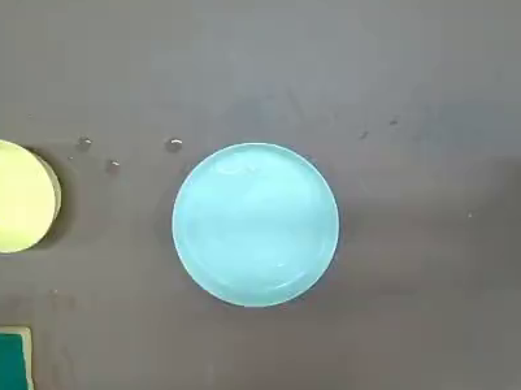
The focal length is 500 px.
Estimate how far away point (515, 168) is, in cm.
56.1
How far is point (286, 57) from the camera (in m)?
0.535
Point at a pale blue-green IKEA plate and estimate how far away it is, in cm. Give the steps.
Position in the image: (256, 215)
Edges: (172, 224), (338, 224)
Apparent span = 338 - 172 = 166 px
Actual span ~ 18.5 cm
Distance = focal length * actual span / apparent span = 500 * 18.5 / 166 = 55.7 cm
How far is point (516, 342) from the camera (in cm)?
60.8
